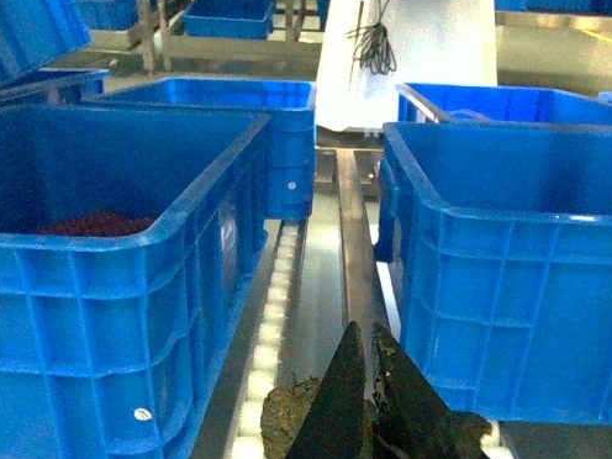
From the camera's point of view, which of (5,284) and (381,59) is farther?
(381,59)

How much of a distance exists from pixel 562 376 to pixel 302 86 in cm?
83.5

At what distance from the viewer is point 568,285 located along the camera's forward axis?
1.032ft

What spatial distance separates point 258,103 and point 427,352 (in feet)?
2.680

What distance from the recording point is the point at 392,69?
4.295 ft

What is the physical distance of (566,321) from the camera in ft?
1.067

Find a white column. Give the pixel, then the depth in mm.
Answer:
[405,27], 1283 mm

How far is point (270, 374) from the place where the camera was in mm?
426

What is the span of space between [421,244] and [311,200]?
0.419 m

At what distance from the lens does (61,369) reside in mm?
269

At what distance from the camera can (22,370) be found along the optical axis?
10.57 inches

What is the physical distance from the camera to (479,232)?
30.4 cm

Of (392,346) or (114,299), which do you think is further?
(114,299)

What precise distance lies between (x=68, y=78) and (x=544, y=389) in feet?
3.063

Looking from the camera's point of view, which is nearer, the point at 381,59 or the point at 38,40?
the point at 38,40

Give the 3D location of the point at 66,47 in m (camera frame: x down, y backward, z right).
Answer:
(-0.337, -0.931, -0.442)

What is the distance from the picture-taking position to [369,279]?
1.818 feet

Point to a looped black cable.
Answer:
(374, 41)

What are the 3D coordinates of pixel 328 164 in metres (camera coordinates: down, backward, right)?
(-0.143, -1.092, 0.051)
